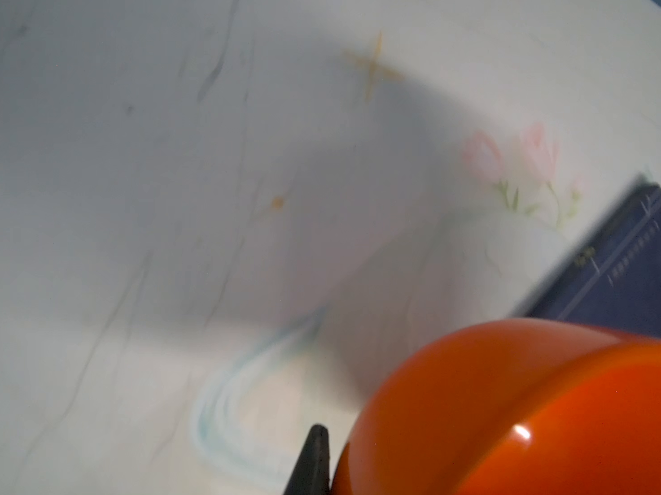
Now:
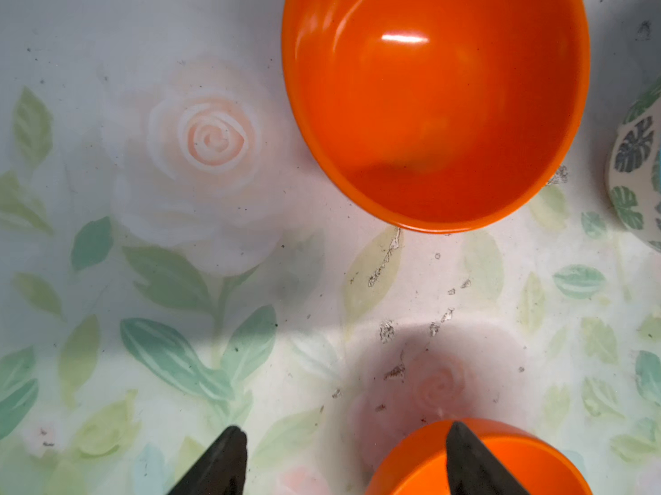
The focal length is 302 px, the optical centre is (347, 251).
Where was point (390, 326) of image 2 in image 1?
out of view
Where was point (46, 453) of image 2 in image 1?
out of view
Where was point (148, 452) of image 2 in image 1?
out of view
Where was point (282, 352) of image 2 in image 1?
out of view
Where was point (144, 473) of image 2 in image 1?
out of view
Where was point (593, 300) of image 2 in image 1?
out of view
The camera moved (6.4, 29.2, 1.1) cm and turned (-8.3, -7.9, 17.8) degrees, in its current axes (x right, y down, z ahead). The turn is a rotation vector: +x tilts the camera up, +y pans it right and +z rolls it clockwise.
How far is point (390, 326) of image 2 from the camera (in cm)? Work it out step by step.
In image 1: out of view, so can't triangulate
Depth: about 17.0 cm
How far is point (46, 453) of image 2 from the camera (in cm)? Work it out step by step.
In image 1: out of view, so can't triangulate
Depth: about 15.0 cm
